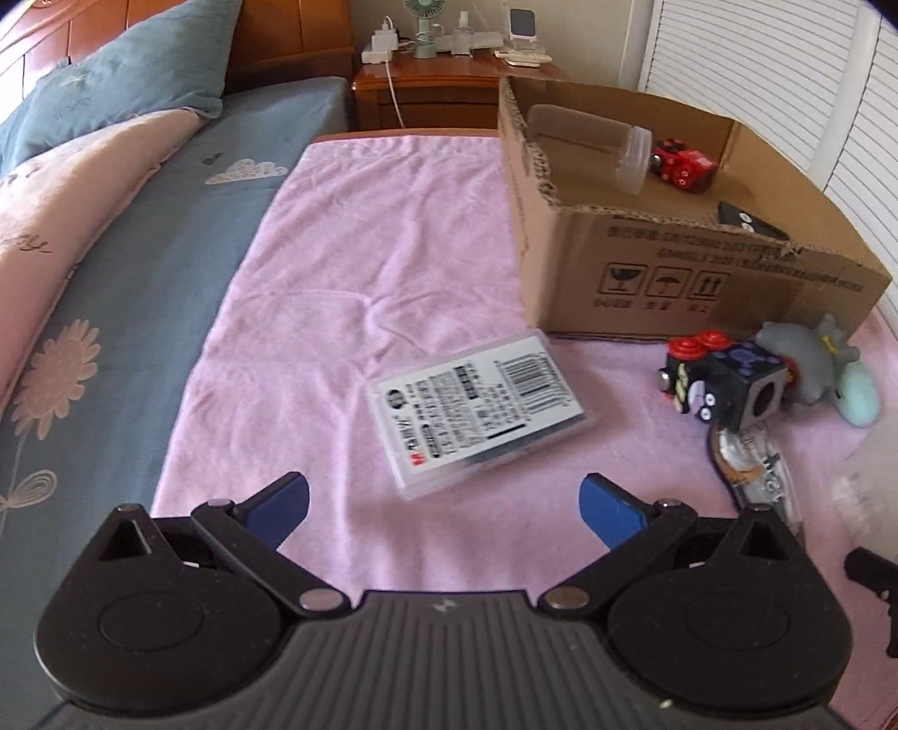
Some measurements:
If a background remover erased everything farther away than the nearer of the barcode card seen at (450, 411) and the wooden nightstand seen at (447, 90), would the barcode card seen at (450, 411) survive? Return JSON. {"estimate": "yes"}
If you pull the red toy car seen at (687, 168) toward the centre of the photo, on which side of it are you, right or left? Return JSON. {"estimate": "left"}
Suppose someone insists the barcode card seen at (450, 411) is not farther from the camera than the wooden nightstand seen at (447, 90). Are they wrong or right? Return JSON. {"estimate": "right"}
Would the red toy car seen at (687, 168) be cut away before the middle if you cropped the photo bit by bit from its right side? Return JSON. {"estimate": "yes"}
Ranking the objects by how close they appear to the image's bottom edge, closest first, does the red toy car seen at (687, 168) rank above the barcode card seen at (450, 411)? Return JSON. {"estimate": "no"}
